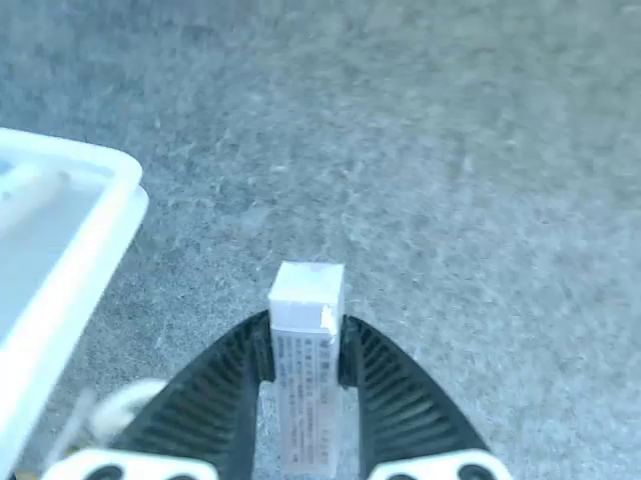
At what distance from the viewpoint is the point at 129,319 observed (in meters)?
0.272

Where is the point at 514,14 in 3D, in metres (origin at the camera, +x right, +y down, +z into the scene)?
(0.096, -0.120, 0.239)

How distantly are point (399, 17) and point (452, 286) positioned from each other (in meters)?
0.151

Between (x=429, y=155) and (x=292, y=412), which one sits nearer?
(x=292, y=412)

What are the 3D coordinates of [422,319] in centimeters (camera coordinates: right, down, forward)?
(5.2, 4.6, 26.2)

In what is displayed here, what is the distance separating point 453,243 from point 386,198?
0.151 feet

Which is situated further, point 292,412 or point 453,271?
point 453,271

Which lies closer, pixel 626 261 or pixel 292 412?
pixel 292 412

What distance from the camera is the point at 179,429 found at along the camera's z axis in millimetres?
84

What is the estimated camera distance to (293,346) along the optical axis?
0.118 meters

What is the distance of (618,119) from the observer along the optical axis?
0.798 feet

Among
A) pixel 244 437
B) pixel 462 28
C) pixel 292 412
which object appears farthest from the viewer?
pixel 462 28

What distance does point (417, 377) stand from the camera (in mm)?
101

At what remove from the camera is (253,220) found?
0.260 metres

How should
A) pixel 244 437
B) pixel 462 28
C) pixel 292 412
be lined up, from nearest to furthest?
pixel 244 437 < pixel 292 412 < pixel 462 28

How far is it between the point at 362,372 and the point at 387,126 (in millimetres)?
175

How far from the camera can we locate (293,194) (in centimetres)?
25.7

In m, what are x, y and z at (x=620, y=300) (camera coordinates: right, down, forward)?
(0.162, 0.034, 0.255)

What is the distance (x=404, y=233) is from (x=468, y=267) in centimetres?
4.1

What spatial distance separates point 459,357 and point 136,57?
25.0cm

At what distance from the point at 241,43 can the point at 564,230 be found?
206 mm

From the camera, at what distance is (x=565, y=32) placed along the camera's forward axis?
0.784 ft

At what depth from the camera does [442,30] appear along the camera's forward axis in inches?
9.55
